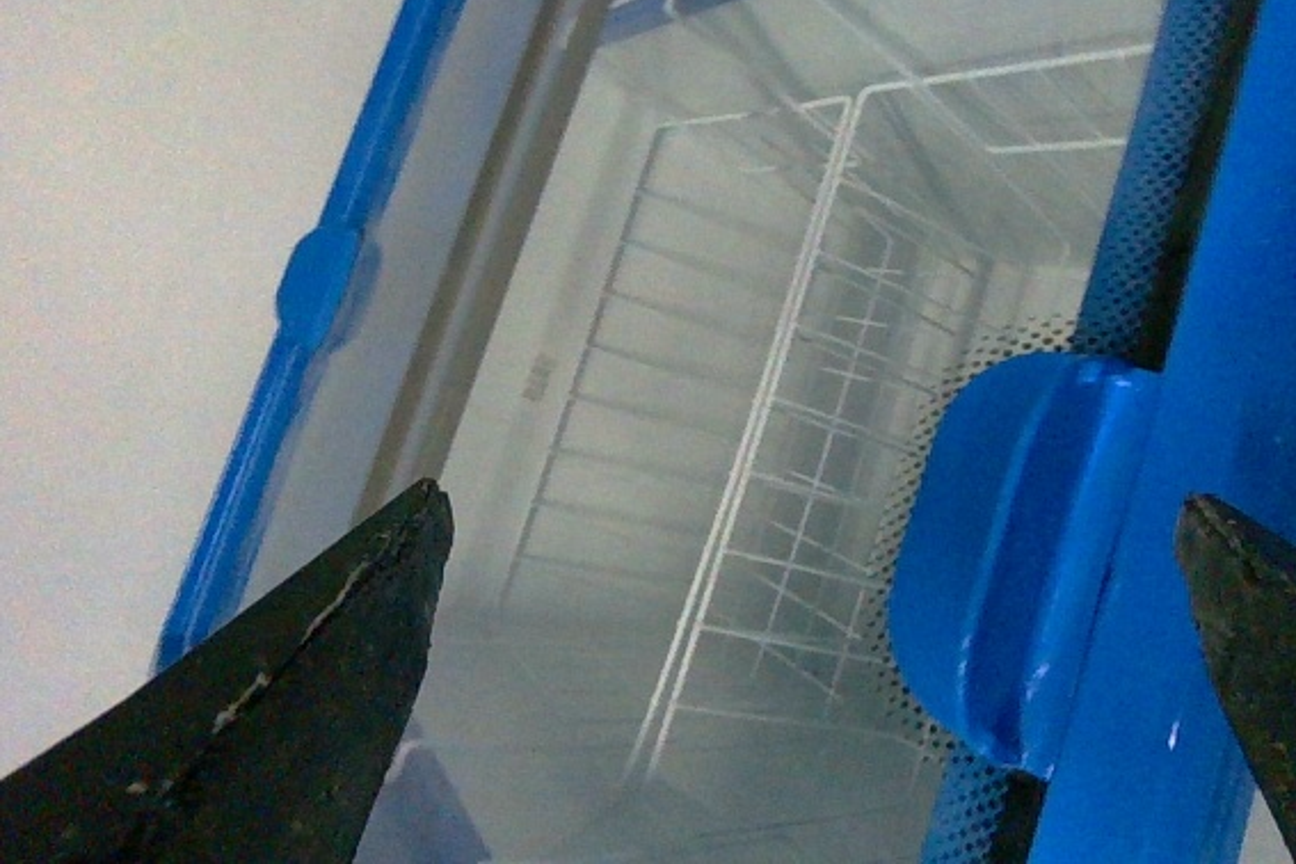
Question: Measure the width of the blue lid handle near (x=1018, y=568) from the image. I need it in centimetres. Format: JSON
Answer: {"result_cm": 3.6}

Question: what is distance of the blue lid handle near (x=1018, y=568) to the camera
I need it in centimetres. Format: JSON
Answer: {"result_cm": 16.2}

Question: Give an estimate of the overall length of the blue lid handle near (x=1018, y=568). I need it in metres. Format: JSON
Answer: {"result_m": 0.073}

